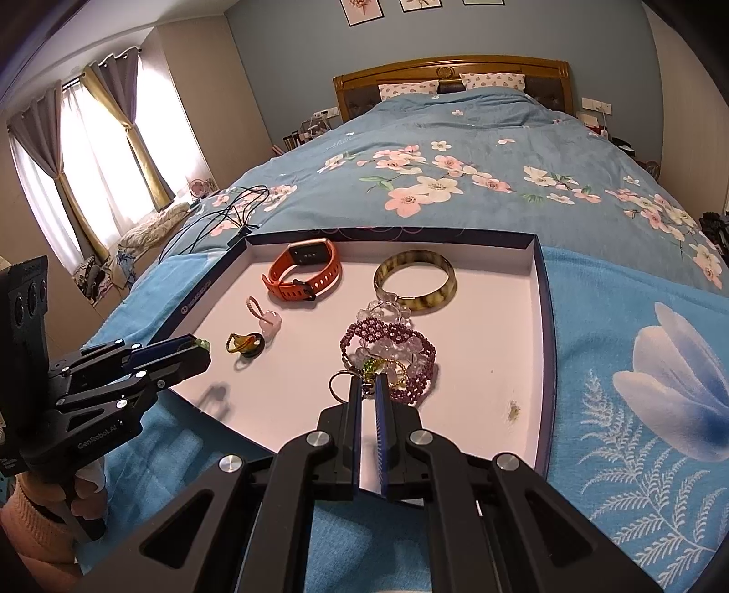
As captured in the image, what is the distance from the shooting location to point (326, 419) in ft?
0.291

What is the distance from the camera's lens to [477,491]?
6.1cm

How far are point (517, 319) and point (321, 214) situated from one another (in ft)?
1.323

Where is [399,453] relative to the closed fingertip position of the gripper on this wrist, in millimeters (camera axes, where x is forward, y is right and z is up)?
(-55, 9, -3)

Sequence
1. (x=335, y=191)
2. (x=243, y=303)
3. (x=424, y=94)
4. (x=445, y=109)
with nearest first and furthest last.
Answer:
(x=243, y=303) → (x=335, y=191) → (x=445, y=109) → (x=424, y=94)

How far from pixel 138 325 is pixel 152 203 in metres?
2.440

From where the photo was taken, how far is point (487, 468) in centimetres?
6.7

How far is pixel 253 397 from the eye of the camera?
0.175 metres

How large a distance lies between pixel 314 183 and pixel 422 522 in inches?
25.35

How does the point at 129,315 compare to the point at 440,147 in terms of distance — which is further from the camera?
the point at 440,147

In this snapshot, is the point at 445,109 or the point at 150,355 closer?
the point at 150,355

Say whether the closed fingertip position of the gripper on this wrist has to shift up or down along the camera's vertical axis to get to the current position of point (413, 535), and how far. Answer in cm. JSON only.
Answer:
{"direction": "down", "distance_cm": 6.5}

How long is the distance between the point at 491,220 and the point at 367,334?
0.316 metres

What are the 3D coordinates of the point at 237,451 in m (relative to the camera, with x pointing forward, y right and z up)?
(0.150, -0.082, -0.086)

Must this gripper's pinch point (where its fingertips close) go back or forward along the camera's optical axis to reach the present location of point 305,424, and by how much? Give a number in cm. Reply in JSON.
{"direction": "forward", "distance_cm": 2.5}

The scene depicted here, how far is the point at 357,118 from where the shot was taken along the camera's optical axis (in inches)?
57.49

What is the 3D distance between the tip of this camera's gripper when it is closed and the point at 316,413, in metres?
0.047

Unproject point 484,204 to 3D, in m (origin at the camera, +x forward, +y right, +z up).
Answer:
(0.405, 0.195, 0.184)

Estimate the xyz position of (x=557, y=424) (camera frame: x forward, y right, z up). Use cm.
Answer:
(11.4, 10.2, -5.8)

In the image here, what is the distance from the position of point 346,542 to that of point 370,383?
0.089 m

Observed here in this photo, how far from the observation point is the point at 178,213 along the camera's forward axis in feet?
5.851

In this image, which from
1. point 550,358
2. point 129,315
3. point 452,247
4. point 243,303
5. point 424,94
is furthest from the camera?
point 424,94

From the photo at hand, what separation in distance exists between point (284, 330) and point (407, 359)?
10.6 cm

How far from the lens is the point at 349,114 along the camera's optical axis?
185.2 centimetres

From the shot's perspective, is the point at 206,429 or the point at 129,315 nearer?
the point at 206,429

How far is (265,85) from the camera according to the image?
1.892 m

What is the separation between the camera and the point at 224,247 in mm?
650
